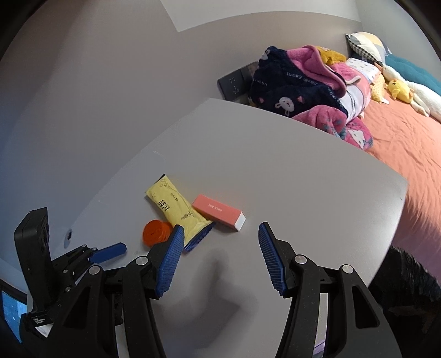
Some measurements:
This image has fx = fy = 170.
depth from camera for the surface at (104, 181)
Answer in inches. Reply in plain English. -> About 14.6 inches.
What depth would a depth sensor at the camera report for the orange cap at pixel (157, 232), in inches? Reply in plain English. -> Its depth is about 7.4 inches.
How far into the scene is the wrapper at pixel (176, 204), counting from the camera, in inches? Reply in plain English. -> The camera is 8.6 inches from the wrapper at pixel (176, 204).
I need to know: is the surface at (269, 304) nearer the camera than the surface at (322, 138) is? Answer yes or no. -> Yes
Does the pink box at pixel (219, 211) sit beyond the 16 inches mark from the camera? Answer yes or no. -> No
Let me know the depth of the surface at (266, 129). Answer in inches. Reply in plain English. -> About 10.8 inches from the camera.
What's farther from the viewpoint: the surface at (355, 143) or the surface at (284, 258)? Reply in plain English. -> Probably the surface at (355, 143).
